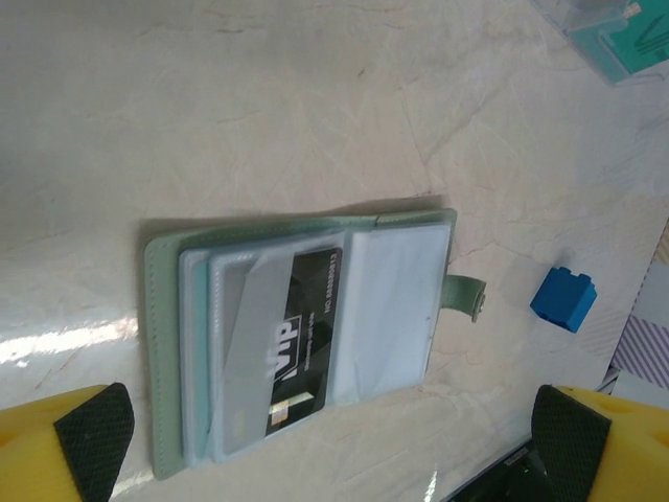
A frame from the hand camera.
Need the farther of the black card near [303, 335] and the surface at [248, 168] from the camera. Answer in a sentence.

Between the black card near [303, 335] and the surface at [248, 168], the object deeper in the scene is the black card near [303, 335].

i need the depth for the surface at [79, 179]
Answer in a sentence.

The camera depth at the surface at [79, 179] is 12 centimetres.

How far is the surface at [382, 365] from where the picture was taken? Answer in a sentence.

The distance from the camera to the surface at [382, 365] is 21 centimetres.

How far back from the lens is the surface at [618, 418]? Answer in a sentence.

Seen from the camera, the surface at [618, 418] lies at a depth of 7 centimetres.

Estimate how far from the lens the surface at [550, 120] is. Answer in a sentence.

Relative to the camera, the surface at [550, 120] sits at a depth of 26 centimetres.

